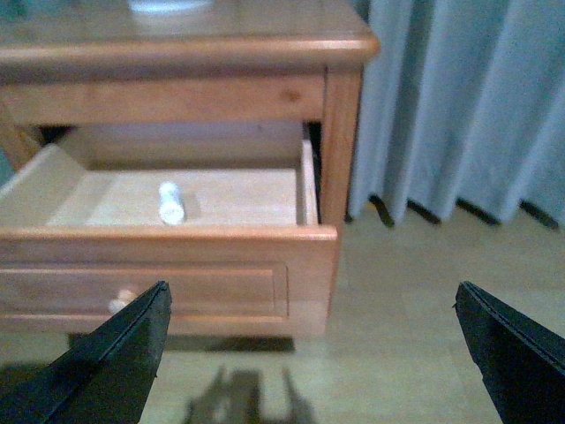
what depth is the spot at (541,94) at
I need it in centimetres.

69.3 centimetres

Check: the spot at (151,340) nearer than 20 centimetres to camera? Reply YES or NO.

YES

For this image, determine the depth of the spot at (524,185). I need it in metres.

0.804 metres

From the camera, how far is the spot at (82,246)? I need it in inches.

11.0 inches

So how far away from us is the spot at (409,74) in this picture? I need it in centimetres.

70.8 centimetres

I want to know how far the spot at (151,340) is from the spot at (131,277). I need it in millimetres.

237 millimetres

